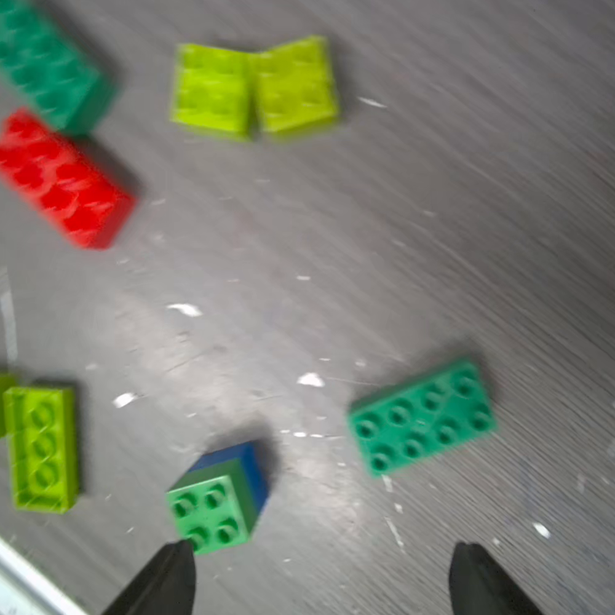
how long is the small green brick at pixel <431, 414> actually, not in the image 6.2cm
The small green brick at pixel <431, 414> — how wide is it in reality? 3.3cm
